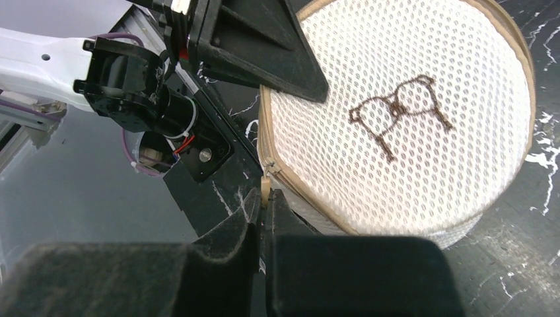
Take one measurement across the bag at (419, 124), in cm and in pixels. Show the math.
Real size ≈ 14.7 cm
Opposite edges: (259, 124), (533, 124)
Size in pixels = 533 - 259 = 274 px
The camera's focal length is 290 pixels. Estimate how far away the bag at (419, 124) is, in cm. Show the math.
Depth = focal length · real size / size in pixels = 290 · 14.7 / 274 = 15.6 cm
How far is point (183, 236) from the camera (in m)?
0.38
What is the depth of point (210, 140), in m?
0.39
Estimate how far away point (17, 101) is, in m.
0.54
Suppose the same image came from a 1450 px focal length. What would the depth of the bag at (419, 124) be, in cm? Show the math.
Depth = focal length · real size / size in pixels = 1450 · 14.7 / 274 = 77.8 cm
